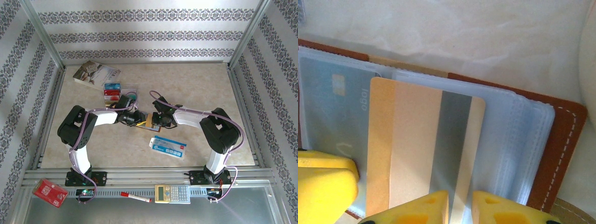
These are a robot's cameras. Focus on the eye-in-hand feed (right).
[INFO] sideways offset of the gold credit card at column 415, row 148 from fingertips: left: 2.2 cm
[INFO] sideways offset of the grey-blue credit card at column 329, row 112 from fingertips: left: 7.5 cm
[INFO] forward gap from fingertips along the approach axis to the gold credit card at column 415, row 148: 1.0 cm
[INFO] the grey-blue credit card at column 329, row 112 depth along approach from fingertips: 3.5 cm
